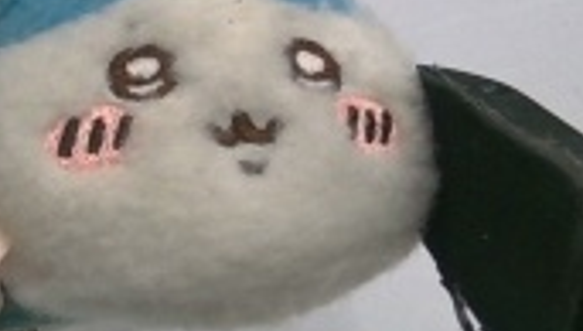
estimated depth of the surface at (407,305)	24 cm.
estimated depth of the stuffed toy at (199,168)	7 cm.
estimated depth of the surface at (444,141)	9 cm.
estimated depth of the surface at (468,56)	31 cm.
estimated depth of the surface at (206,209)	7 cm.
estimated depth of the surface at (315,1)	9 cm.
